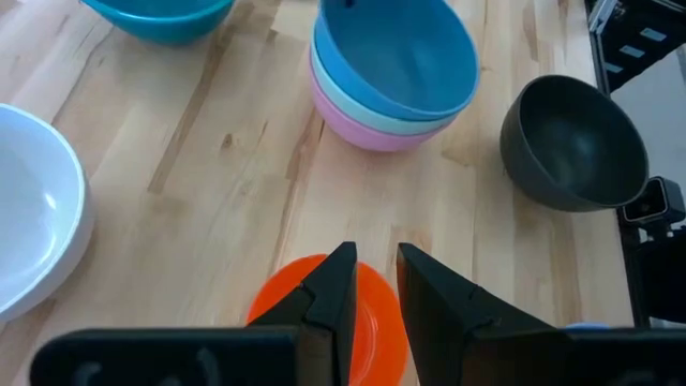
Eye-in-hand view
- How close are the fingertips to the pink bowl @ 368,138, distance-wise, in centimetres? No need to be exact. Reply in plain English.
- That's about 20 centimetres.
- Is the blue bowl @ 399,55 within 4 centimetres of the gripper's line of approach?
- No
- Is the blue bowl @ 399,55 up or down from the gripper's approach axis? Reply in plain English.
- To aim directly at the blue bowl @ 399,55, the end effector must shift, in its own frame, up.
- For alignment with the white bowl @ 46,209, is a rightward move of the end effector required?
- No
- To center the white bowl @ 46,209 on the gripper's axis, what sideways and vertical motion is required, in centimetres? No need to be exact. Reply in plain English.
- It's 24 centimetres to the left and 4 centimetres down.
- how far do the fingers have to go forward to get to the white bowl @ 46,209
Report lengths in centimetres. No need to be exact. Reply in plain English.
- The white bowl @ 46,209: 14 centimetres.
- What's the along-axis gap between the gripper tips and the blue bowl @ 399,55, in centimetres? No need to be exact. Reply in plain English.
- About 27 centimetres.
